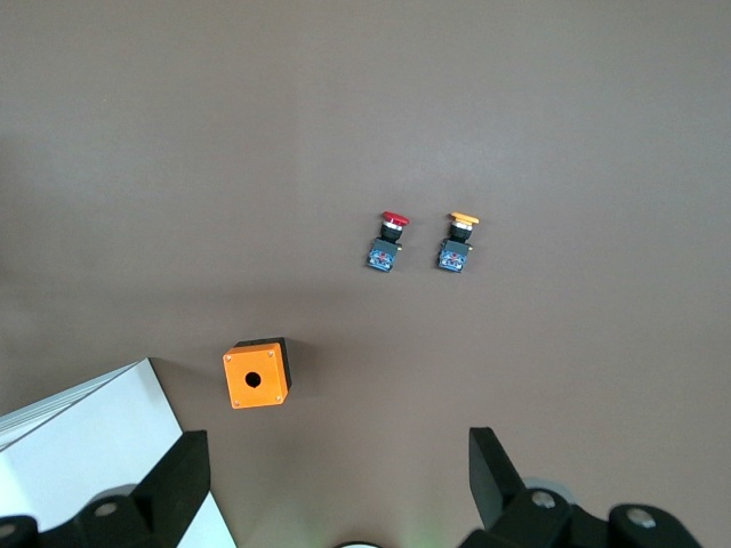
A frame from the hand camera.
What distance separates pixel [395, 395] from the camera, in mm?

658

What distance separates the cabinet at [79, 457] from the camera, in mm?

468

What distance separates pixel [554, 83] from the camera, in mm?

585

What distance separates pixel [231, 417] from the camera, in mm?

672

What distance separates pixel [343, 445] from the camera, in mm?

673

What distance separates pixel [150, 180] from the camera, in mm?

624

